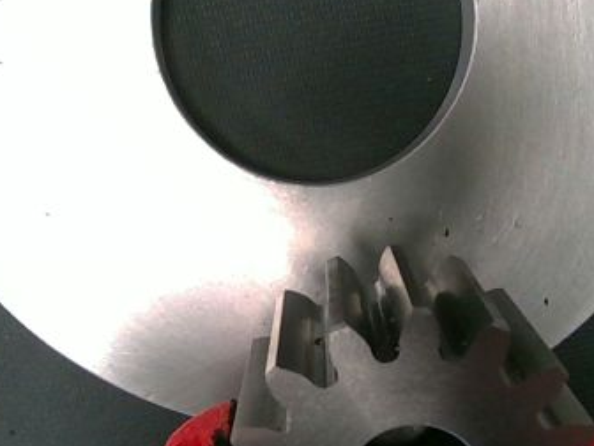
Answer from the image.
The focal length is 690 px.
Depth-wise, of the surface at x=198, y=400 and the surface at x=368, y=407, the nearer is the surface at x=368, y=407.
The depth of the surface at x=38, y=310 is 115 millimeters.
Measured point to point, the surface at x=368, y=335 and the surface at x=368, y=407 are 8 millimeters apart.
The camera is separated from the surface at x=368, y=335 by 76 millimeters.
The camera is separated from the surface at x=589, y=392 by 128 millimeters.
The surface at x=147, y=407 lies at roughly 124 millimeters from the camera.
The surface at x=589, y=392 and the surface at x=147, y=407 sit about 83 millimeters from each other.
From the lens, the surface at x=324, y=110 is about 116 millimeters away.
